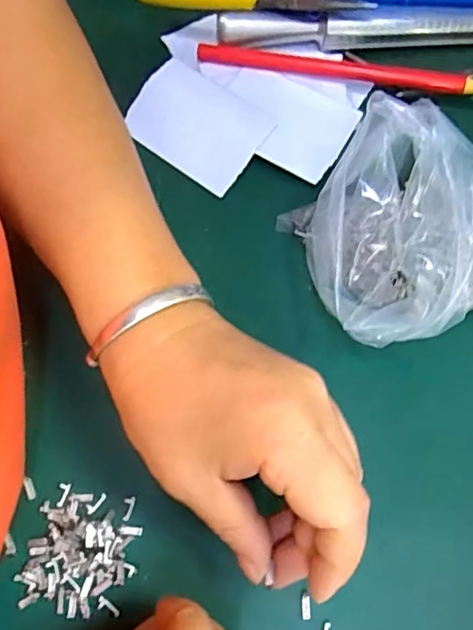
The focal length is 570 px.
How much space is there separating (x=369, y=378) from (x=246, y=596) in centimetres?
11.8

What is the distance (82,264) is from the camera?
0.215 meters

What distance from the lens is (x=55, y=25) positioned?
24.6 centimetres

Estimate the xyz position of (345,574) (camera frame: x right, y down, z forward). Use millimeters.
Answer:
(37, 89, 189)

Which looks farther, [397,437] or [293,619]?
[397,437]

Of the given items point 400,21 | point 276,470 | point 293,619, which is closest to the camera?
point 276,470

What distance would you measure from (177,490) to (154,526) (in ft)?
0.213

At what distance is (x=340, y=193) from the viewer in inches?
10.81

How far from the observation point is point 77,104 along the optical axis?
24.1cm

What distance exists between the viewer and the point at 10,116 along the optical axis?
229 mm

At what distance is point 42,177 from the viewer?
0.227 metres

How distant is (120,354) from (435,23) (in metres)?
0.268

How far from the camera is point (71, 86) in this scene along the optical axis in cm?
24.2

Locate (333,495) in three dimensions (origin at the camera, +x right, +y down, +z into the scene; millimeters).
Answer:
(31, 58, 179)

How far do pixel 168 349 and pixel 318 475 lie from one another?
6.7cm

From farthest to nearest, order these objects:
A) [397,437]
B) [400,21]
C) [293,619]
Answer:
[400,21] > [397,437] > [293,619]

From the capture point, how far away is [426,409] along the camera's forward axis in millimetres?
279

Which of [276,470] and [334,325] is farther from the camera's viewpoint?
[334,325]

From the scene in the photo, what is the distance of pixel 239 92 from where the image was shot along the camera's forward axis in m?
0.329

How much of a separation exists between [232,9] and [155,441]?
0.250 m

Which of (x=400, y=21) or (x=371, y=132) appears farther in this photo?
(x=400, y=21)

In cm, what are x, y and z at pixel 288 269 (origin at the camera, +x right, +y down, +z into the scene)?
(2.8, -2.3, 30.3)

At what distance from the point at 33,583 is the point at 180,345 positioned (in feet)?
0.443
